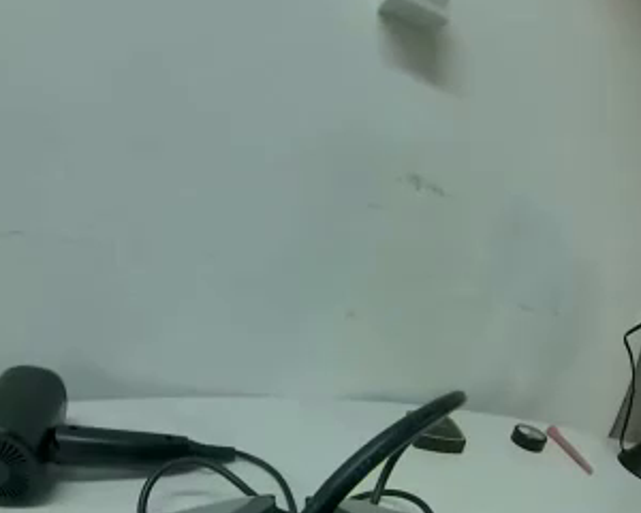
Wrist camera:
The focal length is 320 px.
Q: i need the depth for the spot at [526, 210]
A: Maybe 51.4 cm.
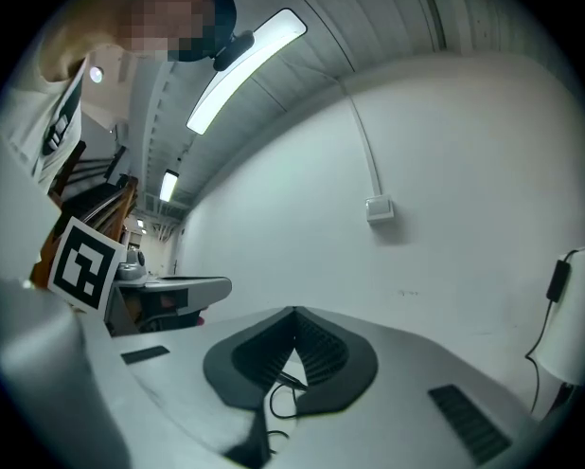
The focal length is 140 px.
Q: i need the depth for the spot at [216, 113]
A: Maybe 81.0 cm.
